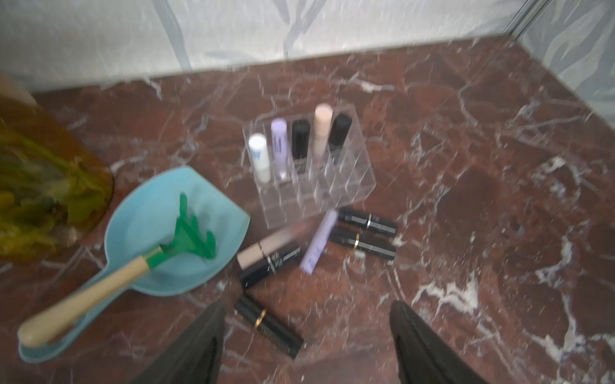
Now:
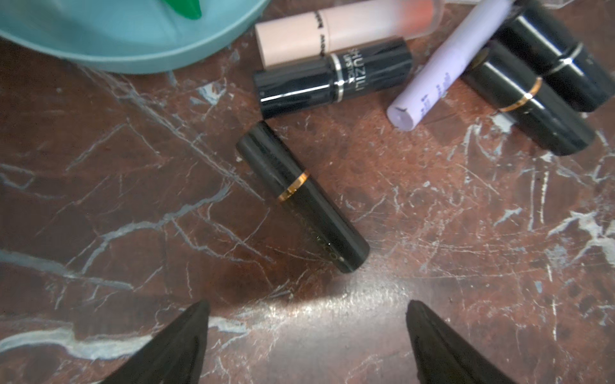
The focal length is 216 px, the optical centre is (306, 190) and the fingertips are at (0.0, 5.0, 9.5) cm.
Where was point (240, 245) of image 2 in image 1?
[240, 361]
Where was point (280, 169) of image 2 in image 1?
[253, 312]
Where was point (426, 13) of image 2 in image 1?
[301, 227]
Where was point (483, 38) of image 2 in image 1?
[330, 227]
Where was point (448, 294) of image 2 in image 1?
[365, 361]
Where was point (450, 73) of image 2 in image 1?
[319, 246]
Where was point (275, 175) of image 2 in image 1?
[252, 315]
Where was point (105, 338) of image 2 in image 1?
out of view
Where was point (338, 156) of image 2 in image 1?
[282, 296]
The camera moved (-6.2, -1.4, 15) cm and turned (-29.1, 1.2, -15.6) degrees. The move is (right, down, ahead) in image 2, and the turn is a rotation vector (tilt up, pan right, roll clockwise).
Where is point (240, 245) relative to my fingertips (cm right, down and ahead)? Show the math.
In image 1: (240, 361)
Lens distortion: small, but non-square pixels can throw off triangulation
Depth ≈ 11.3 cm
Right of the camera ≈ -3.5 cm
Down from the camera ≈ 2.7 cm
From the fingertips = (right, down, depth) − fingertips = (-3.5, 2.7, 11.3) − (0.0, 5.0, 9.5) = (-3.5, -2.3, 1.8) cm
Is that point where the fingertips would close? no
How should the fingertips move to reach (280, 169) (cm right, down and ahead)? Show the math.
In image 1: (253, 312)
Lens distortion: small
With the camera's turn undone = (253, 312) rotated by (29.1, -1.2, 15.6) degrees = (241, 176)
Disparity in x = 241 − 280 = -39 px
Pixels from centre = 241 − 306 = -65 px
Depth = (focal length × move right − pixels from centre × move ahead) ÷ disparity = (216 × (-6.2) − (-65) × 15) ÷ (-39) = (-1339.2 − (-975)) ÷ (-39) = -364.2 ÷ (-39) = 9.3 cm
Right of the camera = (x − centre x) × depth ÷ focal length = (280 − 306) × 9.3 ÷ 216 = -1.1 cm
Down from the camera = (y − centre y) × depth ÷ focal length = (169 − 190) × 9.3 ÷ 216 = -0.9 cm
From the fingertips = (right, down, depth) − fingertips = (-1.1, -0.9, 9.3) − (0.0, 5.0, 9.5) = (-1.1, -5.9, -0.2) cm
Is that point where the fingertips would close? no
